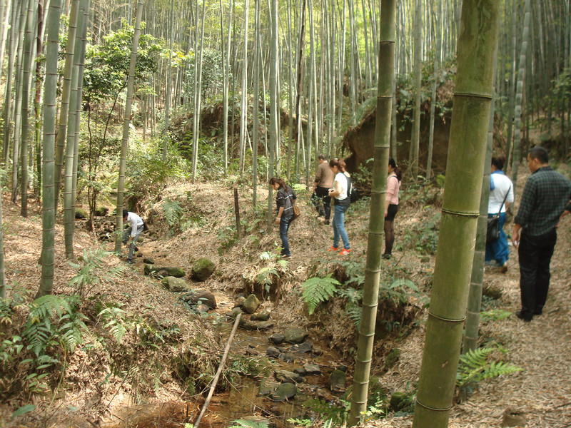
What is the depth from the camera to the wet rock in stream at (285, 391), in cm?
367.0
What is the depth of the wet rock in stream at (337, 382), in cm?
388.3
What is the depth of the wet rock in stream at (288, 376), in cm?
399.6
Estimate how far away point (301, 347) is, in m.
4.695
